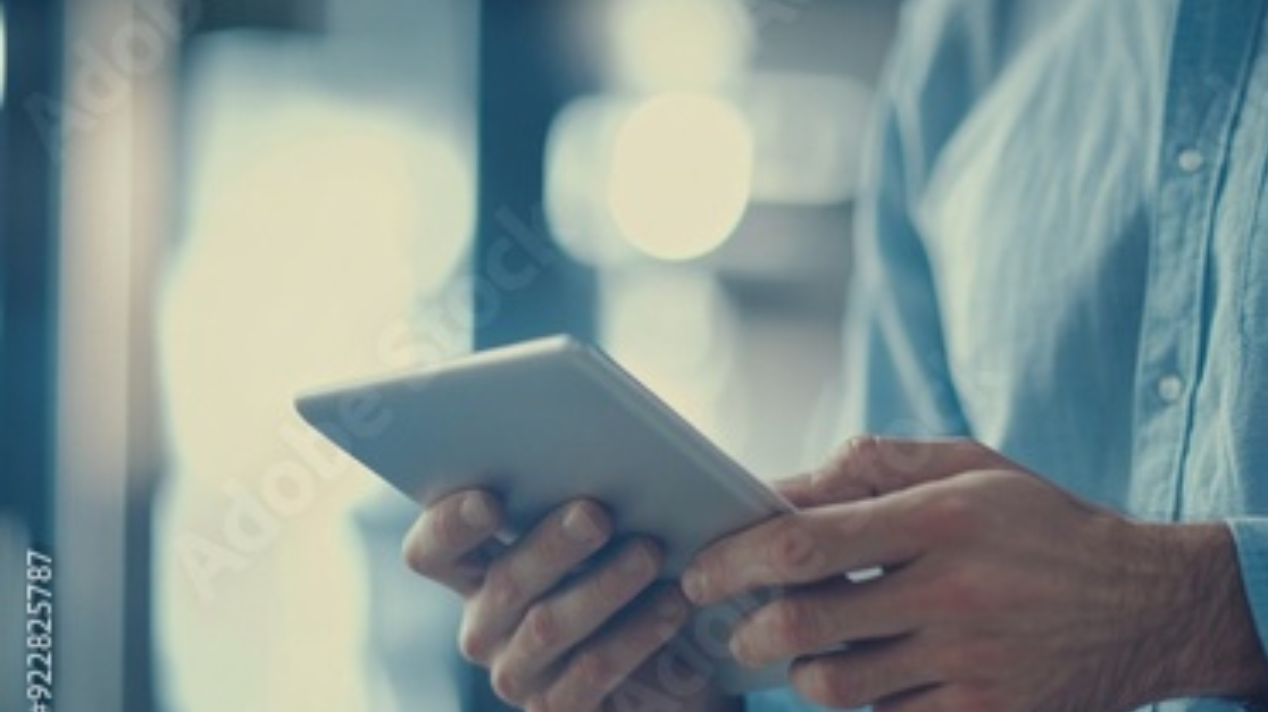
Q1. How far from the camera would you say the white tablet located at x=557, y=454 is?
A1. 785 mm

